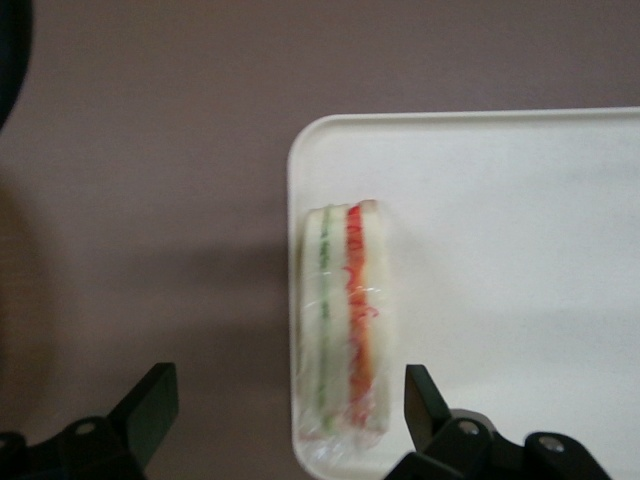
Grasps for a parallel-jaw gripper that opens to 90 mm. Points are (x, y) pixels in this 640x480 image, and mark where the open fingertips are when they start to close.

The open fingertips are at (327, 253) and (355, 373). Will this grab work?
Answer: No

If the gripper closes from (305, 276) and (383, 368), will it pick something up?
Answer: No

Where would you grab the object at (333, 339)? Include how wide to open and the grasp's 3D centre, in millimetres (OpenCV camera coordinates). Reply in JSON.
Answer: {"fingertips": [[285, 315], [405, 310]], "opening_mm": 73, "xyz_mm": [13, 41, 234]}

